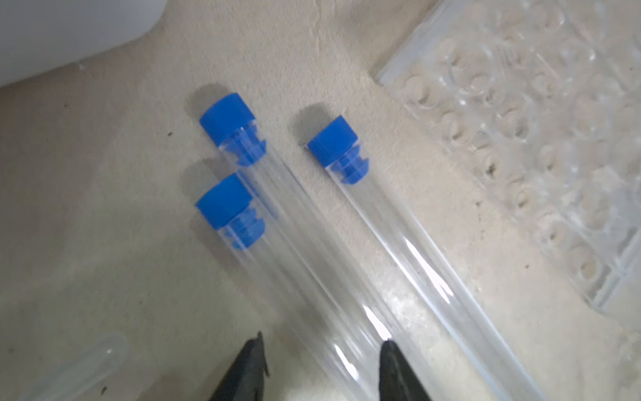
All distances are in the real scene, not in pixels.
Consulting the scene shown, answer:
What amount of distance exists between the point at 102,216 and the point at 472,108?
14.0cm

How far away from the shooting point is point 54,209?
0.348ft

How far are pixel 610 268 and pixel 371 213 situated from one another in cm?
10.9

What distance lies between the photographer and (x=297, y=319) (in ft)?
0.396

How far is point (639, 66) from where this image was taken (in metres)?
0.137

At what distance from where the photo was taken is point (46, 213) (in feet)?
0.347

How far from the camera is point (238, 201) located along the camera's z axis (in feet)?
0.344

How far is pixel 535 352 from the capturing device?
0.137 metres

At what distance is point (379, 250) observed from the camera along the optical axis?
12.4 centimetres

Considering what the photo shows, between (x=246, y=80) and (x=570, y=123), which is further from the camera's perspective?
(x=570, y=123)

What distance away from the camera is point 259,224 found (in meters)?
0.110

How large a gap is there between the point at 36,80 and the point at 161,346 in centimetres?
9.1

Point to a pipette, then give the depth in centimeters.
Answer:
(43, 395), 10.9 centimeters

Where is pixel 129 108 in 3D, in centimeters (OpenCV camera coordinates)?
(-6.4, -2.9, 10.7)

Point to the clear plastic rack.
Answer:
[579, 122]

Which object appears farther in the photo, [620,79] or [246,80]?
[620,79]

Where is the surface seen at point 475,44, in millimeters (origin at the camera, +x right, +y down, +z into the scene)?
(62, -58, 124)

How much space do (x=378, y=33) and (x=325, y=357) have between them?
0.377 feet

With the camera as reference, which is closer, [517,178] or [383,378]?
[383,378]
